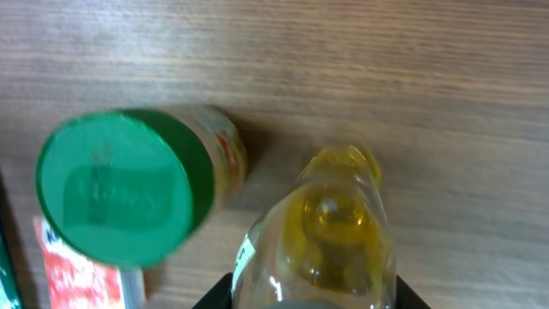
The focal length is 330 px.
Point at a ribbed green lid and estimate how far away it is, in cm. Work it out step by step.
Position in the image: (124, 174)
Edges: (39, 198), (213, 178)
Size in pixels = √((213 - 39)² + (198 - 178)²) = 175 px
Actual size ≈ 6.9 cm
Depth = focal length × actual size / size in pixels = 330 × 6.9 / 175 = 13.0 cm
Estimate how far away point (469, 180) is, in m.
0.203
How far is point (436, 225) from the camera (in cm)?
21.1
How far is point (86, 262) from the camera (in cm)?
20.3
